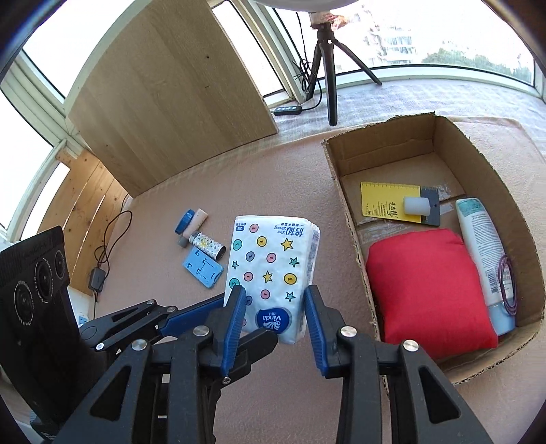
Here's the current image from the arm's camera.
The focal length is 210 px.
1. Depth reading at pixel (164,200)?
0.473 m
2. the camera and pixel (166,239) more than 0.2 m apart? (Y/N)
Y
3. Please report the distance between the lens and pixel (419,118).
0.180 m
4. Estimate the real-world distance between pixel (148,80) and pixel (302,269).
0.487 m
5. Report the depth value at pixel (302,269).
0.115 m
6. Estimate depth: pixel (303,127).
0.362 m
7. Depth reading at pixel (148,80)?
0.294 m
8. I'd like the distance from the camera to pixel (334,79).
0.279 m
